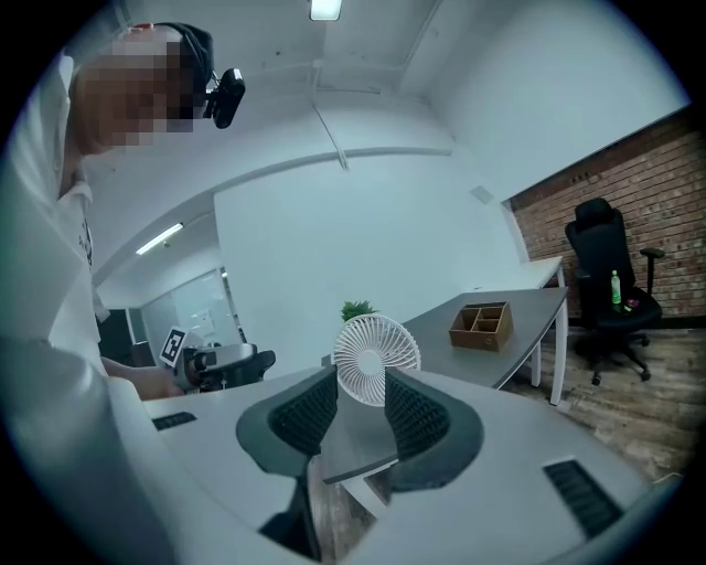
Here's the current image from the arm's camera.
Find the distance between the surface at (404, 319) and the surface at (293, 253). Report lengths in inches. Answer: As the crow flies, the surface at (404, 319) to the surface at (293, 253) is 35 in.
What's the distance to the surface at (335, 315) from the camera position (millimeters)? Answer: The range from the camera to the surface at (335, 315) is 1072 mm.
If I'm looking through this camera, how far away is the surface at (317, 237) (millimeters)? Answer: The surface at (317, 237) appears at a camera distance of 1084 mm.
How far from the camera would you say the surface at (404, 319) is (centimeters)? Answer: Looking through the camera, the surface at (404, 319) is about 116 cm away.
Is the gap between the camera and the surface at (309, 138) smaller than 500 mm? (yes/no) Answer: no
